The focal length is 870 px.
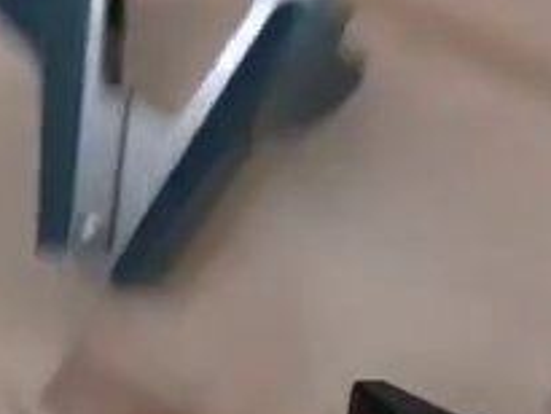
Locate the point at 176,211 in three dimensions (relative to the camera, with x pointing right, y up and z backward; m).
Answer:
(-0.016, -0.001, -0.135)

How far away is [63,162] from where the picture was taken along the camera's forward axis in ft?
0.45

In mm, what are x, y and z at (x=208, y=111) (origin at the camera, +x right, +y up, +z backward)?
(-11, 14, -134)

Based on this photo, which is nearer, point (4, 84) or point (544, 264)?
point (544, 264)

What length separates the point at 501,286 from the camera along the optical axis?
142mm

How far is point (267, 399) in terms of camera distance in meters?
0.14

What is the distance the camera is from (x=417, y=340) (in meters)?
0.14

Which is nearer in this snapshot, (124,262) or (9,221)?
(124,262)

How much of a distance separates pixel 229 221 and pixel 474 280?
0.130ft

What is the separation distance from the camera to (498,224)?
0.14 metres

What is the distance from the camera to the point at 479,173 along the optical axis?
146 mm

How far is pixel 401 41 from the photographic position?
154mm

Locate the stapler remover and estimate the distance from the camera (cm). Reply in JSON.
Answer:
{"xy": [162, 149], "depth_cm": 13.6}

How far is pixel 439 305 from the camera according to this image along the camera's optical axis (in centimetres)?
14.2

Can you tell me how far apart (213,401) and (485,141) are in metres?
0.06

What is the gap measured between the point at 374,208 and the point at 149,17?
55 millimetres

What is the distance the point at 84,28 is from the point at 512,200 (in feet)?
0.23
